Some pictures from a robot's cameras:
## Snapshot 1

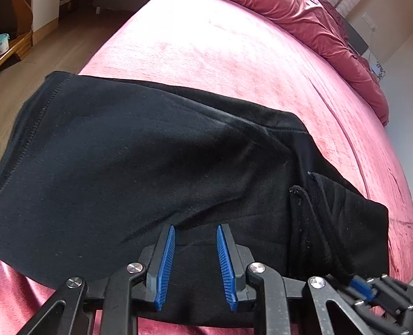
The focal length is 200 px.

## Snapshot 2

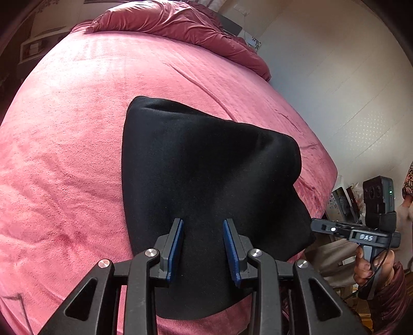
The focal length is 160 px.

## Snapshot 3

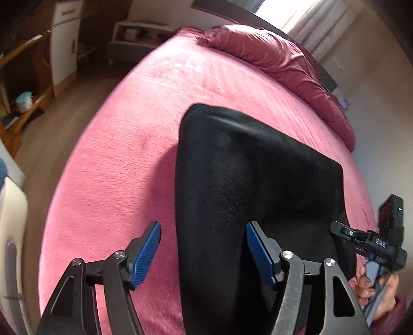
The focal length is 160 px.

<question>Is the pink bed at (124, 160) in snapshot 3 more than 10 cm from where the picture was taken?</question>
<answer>yes</answer>
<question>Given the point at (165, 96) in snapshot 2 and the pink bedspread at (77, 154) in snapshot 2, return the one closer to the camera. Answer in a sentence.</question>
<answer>The pink bedspread at (77, 154) in snapshot 2 is the nearer one.</answer>
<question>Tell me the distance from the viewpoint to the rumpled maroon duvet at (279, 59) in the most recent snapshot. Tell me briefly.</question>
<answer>62.4 cm.</answer>
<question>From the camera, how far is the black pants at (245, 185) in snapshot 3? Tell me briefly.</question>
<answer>Looks like 12.7 cm.</answer>
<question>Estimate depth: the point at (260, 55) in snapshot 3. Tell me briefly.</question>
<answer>Looks like 61.4 cm.</answer>
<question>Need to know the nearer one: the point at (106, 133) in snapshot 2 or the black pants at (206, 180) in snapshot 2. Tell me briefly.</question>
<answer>Going with the black pants at (206, 180) in snapshot 2.</answer>
